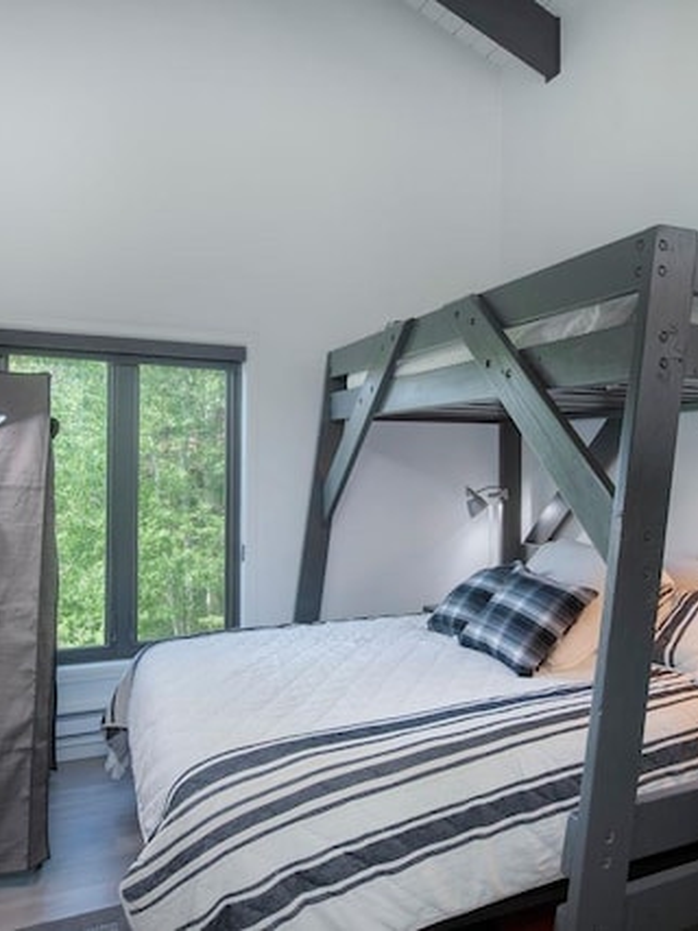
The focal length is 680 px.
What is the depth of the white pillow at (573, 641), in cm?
256.1
